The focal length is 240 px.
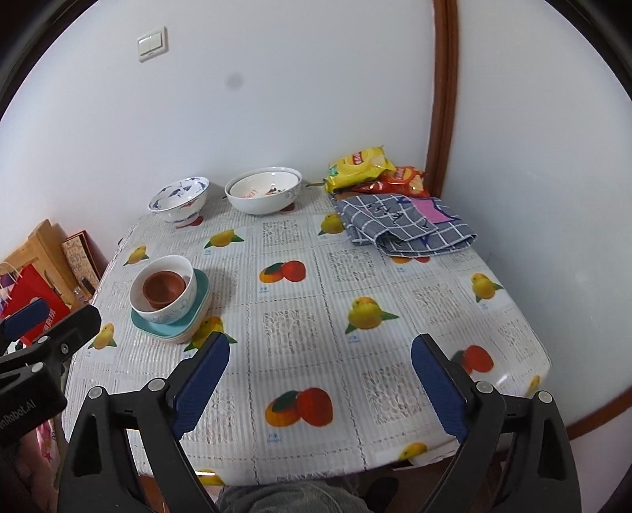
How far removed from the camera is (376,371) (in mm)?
295

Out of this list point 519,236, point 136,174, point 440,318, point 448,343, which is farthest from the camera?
point 136,174

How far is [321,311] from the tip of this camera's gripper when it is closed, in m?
0.24

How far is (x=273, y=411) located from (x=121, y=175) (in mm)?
779

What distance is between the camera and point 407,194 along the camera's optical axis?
0.56 m

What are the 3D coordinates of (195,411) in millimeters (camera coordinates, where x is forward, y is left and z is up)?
(72, 48, -54)

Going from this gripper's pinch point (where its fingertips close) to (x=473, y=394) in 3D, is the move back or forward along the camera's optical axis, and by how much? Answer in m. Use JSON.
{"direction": "back", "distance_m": 0.064}

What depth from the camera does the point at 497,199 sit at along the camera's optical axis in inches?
18.96

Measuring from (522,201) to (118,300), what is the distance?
2.993ft

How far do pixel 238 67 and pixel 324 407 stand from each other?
2.398ft

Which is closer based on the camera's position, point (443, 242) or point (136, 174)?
point (443, 242)

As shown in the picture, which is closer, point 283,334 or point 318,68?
point 283,334

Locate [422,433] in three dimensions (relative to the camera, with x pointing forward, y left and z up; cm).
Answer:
(22.6, -12.2, -19.9)

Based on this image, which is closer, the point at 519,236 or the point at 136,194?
the point at 519,236

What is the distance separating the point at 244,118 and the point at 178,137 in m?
0.20

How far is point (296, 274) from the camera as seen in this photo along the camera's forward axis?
425 mm

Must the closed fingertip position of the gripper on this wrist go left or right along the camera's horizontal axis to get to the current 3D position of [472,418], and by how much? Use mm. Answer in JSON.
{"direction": "right", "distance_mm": 49}

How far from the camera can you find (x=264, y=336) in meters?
0.34

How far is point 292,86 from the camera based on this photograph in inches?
19.66

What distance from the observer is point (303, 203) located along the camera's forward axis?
604 mm

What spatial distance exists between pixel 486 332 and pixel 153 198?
0.81m

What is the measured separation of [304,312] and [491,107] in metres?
0.65

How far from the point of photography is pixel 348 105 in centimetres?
55.7

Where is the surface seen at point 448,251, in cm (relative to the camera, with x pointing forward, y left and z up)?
(44.5, -25.7, 3.6)

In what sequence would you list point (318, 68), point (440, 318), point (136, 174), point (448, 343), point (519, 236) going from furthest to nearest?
point (136, 174) > point (318, 68) > point (519, 236) > point (440, 318) > point (448, 343)

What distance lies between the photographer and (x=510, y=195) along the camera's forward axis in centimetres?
43.2

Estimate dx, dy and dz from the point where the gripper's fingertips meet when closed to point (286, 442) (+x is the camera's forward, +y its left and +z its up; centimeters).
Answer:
(10.0, 4.1, -16.4)
